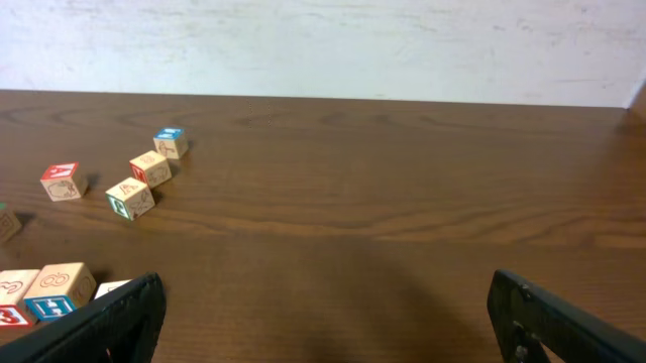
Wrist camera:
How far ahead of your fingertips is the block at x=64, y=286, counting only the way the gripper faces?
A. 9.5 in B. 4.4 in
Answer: B. 4.4 in
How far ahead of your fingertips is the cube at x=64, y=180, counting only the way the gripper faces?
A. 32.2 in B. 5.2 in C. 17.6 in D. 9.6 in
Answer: D. 9.6 in
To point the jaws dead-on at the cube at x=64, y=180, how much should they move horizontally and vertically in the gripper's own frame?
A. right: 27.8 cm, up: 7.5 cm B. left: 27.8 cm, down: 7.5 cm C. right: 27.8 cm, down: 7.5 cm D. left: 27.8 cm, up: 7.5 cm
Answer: B. left: 27.8 cm, down: 7.5 cm
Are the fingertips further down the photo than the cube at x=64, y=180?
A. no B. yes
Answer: B. yes
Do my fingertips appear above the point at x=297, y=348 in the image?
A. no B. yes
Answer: B. yes
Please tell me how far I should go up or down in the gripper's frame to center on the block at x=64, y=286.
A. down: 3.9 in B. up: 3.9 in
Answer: A. down: 3.9 in
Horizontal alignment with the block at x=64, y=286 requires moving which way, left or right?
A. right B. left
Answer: B. left
